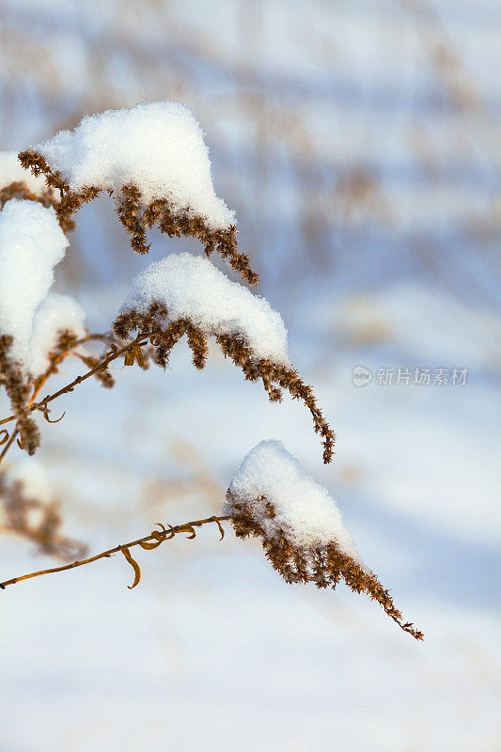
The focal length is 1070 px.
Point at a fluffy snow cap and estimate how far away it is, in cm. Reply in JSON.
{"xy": [142, 158], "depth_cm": 41.1}
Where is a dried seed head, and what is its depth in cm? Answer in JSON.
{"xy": [231, 350], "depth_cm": 40.3}
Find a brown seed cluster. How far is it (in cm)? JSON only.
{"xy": [145, 216], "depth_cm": 39.9}
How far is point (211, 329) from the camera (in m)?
0.408
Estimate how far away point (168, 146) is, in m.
0.418
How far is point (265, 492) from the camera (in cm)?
42.1
